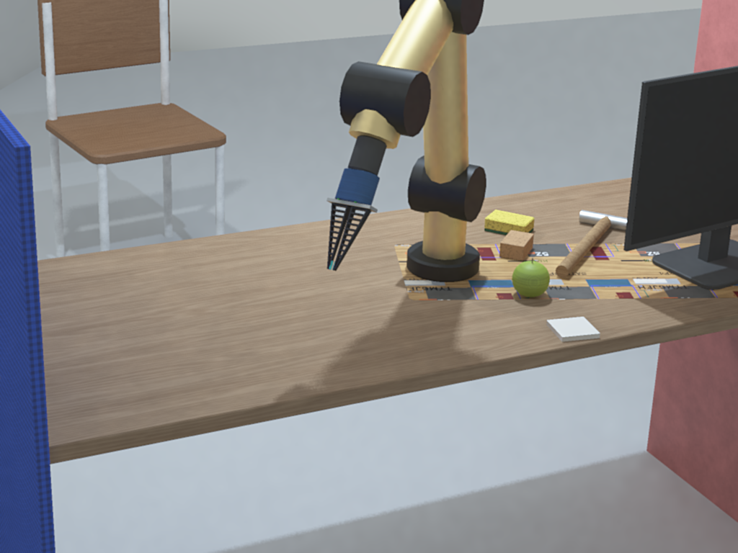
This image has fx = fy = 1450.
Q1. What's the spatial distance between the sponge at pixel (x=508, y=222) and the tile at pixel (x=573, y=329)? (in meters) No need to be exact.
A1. About 0.5 m

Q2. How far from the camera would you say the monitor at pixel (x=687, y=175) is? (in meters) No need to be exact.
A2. About 2.6 m

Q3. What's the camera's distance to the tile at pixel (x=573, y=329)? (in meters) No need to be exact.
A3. About 2.5 m

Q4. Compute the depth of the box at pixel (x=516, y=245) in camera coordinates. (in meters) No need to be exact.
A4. About 2.8 m

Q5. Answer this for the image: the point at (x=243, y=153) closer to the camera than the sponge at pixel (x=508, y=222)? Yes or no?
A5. No

